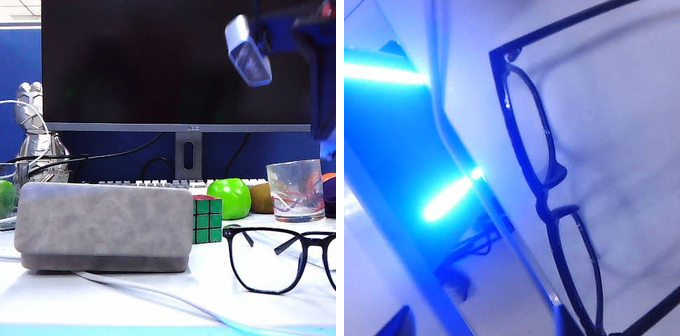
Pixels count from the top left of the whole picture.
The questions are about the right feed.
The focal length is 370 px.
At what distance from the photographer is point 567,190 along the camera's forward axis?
209 mm

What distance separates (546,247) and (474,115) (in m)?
0.09

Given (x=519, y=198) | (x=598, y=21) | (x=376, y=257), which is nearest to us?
(x=598, y=21)

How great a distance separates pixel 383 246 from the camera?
260mm

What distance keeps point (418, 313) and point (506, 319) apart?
2.783 feet

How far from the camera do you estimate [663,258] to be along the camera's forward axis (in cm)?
20.2

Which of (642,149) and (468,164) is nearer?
(642,149)

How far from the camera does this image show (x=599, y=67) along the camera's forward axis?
188mm

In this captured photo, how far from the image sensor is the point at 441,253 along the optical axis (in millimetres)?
478

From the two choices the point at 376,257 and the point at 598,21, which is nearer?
the point at 598,21

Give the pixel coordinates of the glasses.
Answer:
(546, 189)

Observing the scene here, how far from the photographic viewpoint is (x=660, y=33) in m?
0.17

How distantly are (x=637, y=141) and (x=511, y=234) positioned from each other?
93 millimetres

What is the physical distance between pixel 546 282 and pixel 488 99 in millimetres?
116

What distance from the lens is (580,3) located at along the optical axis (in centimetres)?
18.3

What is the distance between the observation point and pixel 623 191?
20.0cm

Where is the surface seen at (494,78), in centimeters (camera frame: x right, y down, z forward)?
(-1.0, -5.0, 20.6)

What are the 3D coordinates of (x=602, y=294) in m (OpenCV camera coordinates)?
(0.053, 0.075, 0.219)
